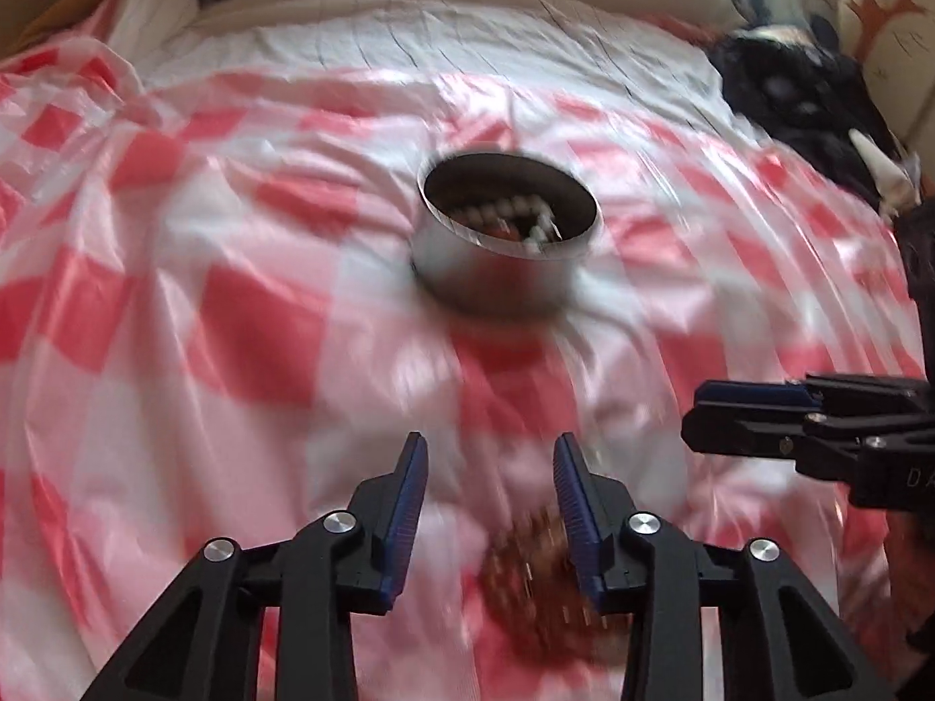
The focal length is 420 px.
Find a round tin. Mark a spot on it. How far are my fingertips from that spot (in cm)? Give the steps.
Where the fingertips would meet: at (485, 449), depth ≈ 13.1 cm
Round tin: at (504, 253), depth ≈ 18.0 cm
Ahead = object depth - fingertip depth = 18.0 - 13.1 = 4.9 cm
Right of the fingertips ≈ 0.8 cm
Down from the fingertips ≈ -7.3 cm
Total distance = √(ahead² + right² + down²) = √(4.9² + 0.8² + (-7.3)²) = 8.8 cm
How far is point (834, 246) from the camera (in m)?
0.350
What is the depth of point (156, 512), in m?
0.105
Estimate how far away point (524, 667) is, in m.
0.112
